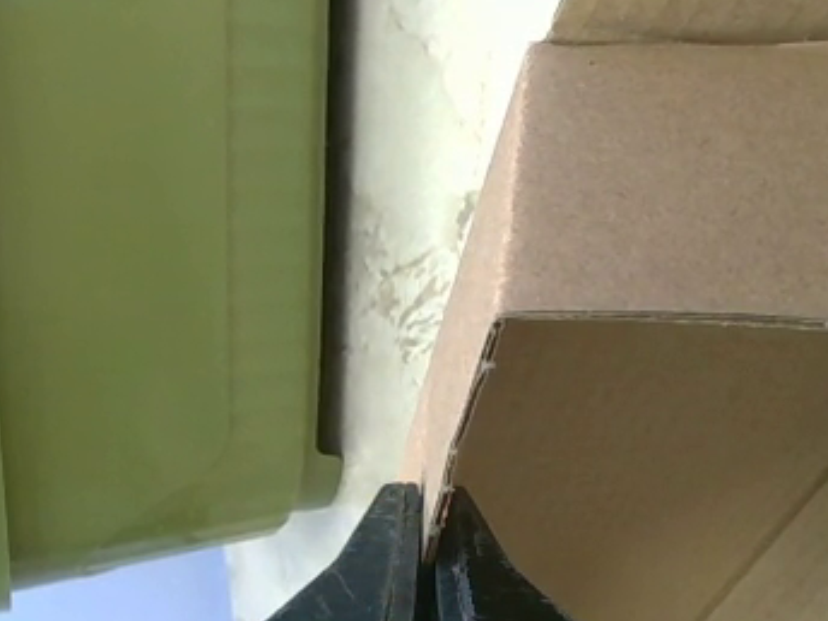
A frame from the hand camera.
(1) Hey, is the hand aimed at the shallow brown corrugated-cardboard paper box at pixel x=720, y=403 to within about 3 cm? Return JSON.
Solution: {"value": false}
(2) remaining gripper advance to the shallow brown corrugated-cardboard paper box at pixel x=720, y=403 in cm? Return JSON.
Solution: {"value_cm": 2.5}
